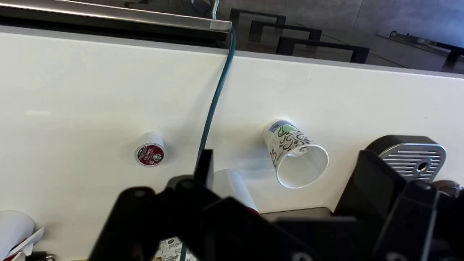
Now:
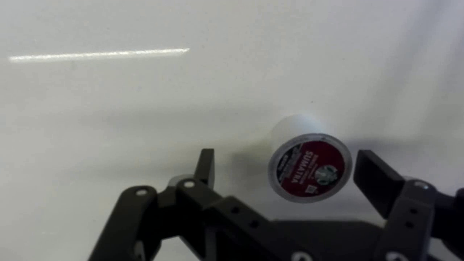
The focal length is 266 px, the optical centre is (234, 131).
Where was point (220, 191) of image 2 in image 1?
[117, 166]
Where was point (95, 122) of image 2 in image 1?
[52, 132]
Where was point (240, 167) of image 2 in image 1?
[127, 155]
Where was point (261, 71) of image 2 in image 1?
[137, 117]
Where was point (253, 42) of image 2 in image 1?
[133, 106]
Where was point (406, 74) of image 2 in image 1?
[196, 122]
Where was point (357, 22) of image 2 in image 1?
[176, 103]
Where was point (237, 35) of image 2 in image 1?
[126, 102]
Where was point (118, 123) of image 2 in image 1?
[65, 133]
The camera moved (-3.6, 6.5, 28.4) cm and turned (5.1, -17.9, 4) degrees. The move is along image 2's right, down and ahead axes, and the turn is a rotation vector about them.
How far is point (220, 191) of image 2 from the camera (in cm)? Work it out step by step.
Match in image 1: (117, 166)
Lens distortion: small
Without the rotation = (117, 166) rotated by (-5.1, 17.9, -4) degrees = (209, 192)
Shift in x = 209 - 220 = -11 px
Pixels from centre = 209 - 234 = -25 px
Depth = (focal length * move right - pixels from centre * move ahead) / shift = (266 * (-3.6) - (-25) * 28.4) / (-11) = (-957.6 - (-710)) / (-11) = -247.6 / (-11) = 22.5 cm
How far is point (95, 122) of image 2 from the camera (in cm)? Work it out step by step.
Match in image 1: (52, 132)
Lens distortion: small
Without the rotation = (52, 132) rotated by (-5.1, 17.9, -4) degrees = (156, 162)
Shift in x = 156 - 95 = 61 px
Pixels from centre = 156 - 234 = -78 px
Depth = (focal length * move right - pixels from centre * move ahead) / shift = (266 * (-3.6) - (-78) * 28.4) / 61 = (-957.6 - (-2215.2)) / 61 = 1257.6 / 61 = 20.6 cm
